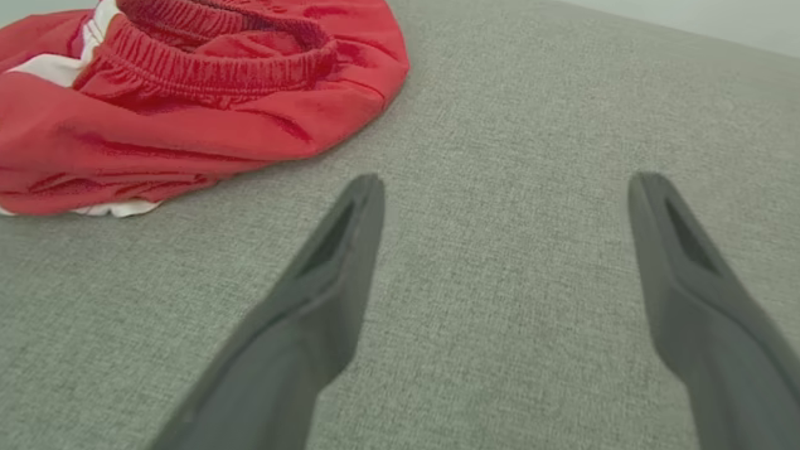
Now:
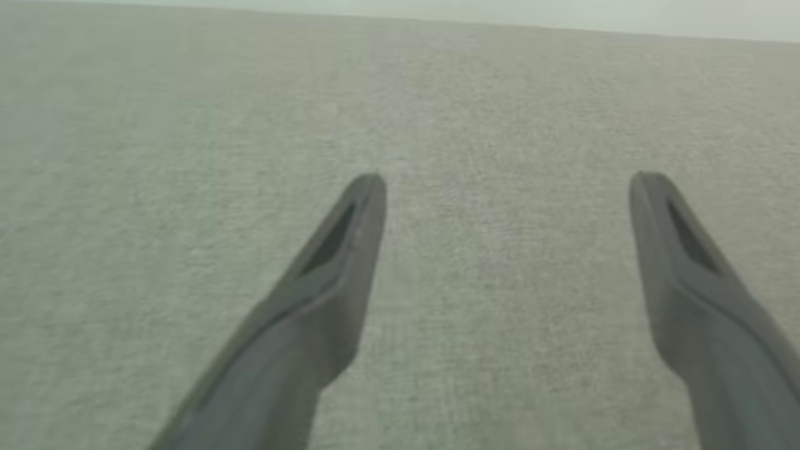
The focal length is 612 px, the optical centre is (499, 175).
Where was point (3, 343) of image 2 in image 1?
[556, 199]
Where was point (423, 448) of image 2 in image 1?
out of view
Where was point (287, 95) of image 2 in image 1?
[697, 87]
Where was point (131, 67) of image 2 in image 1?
[581, 44]
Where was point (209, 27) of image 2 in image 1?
[623, 24]
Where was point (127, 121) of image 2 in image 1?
[593, 81]
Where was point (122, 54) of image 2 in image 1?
[572, 33]
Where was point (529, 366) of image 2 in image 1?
out of view
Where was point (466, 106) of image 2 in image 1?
out of view
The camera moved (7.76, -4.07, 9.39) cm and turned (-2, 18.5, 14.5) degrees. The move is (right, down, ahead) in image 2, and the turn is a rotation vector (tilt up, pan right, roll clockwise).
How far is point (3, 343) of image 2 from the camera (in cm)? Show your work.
In image 1: (556, 199)
Lens distortion: too large to triangulate
Depth by eye ~ 16.2 cm
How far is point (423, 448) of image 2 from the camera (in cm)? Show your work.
In image 1: out of view, so can't triangulate
Depth by eye ~ 15.9 cm
